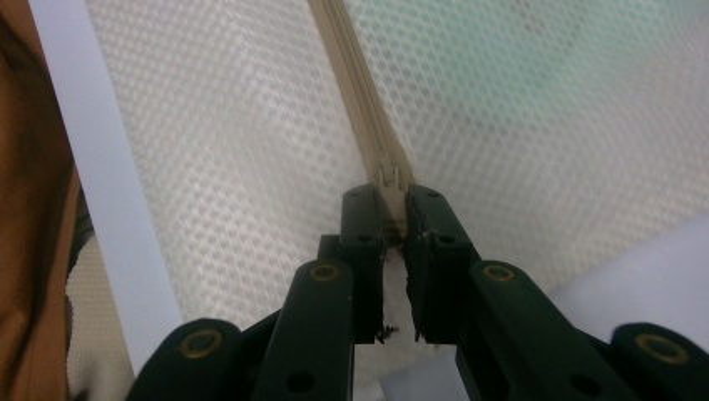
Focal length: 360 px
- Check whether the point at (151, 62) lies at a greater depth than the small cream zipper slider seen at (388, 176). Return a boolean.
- True
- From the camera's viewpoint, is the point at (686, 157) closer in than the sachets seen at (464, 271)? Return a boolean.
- Sachets not visible
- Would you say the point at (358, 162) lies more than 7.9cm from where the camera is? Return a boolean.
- True
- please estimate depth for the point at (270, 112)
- 13.6cm
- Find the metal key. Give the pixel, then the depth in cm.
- No metal key visible
